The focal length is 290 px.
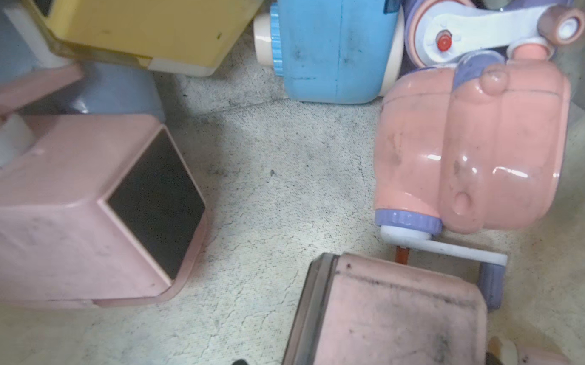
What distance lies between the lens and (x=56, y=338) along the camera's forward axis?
0.152 meters

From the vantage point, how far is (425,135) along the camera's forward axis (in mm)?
111

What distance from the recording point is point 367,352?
0.074 meters

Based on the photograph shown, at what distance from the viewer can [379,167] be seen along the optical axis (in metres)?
0.125

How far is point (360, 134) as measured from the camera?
179 millimetres

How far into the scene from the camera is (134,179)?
0.371ft

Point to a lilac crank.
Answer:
(492,284)

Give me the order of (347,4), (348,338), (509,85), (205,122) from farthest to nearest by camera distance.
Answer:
(205,122), (347,4), (509,85), (348,338)

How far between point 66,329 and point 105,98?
108mm

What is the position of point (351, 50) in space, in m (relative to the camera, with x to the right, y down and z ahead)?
(0.029, -0.057, 0.135)

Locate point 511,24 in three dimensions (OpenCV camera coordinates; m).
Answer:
(0.090, -0.060, 0.110)

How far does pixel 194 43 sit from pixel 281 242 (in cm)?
9.7

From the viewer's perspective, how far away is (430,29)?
0.396ft

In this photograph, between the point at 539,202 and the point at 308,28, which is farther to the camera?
the point at 308,28

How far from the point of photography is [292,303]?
143 millimetres

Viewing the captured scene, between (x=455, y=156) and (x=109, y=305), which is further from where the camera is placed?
(x=109, y=305)

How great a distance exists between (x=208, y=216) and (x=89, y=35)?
0.090m

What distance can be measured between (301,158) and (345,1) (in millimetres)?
81

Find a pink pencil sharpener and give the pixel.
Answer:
(387, 343)

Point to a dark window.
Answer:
(158, 206)
